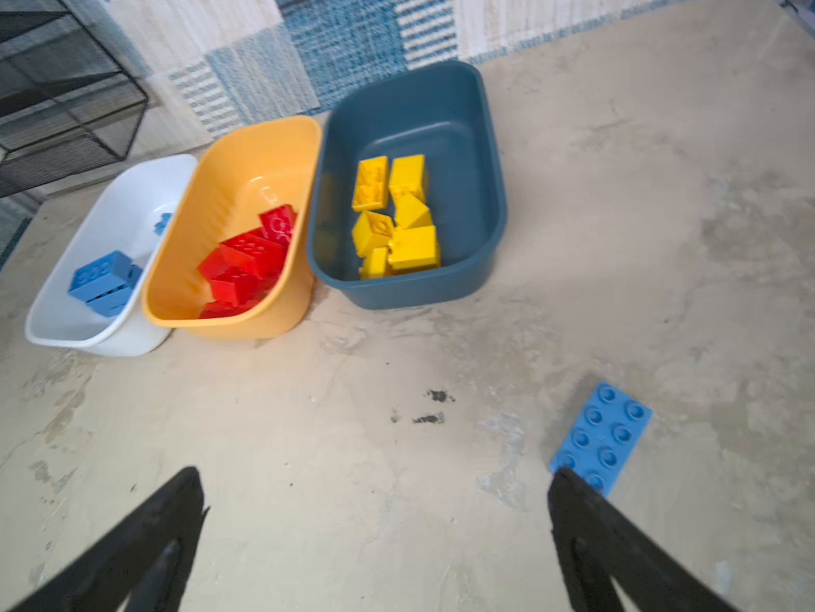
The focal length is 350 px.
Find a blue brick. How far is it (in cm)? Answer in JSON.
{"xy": [106, 272], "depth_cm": 37.7}
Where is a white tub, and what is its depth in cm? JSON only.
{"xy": [144, 192], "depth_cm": 49.6}
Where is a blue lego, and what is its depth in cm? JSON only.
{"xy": [608, 428], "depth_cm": 21.4}
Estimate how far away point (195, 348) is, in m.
0.38
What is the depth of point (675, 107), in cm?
32.8
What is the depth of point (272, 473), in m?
0.29
